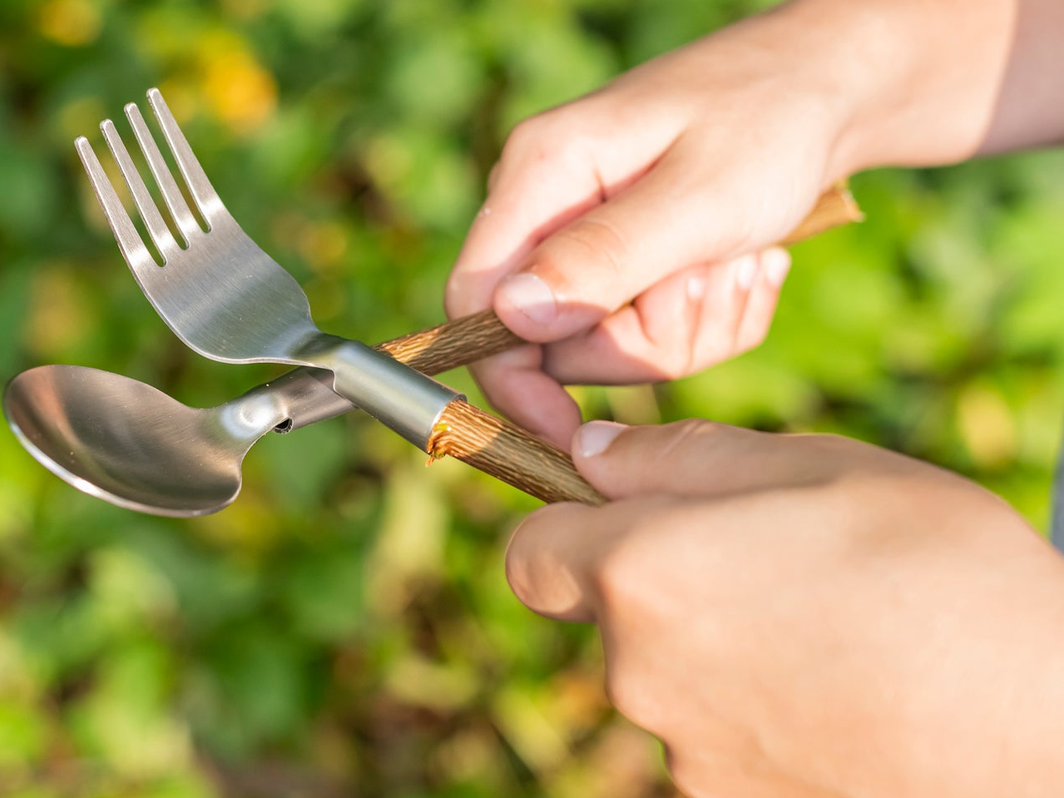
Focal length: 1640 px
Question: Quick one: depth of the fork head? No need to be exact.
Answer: 376mm

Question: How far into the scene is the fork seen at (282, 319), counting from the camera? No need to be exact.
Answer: 358mm

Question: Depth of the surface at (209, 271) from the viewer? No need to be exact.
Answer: 371mm

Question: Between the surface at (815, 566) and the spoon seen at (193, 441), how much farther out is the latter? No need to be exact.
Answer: 63mm

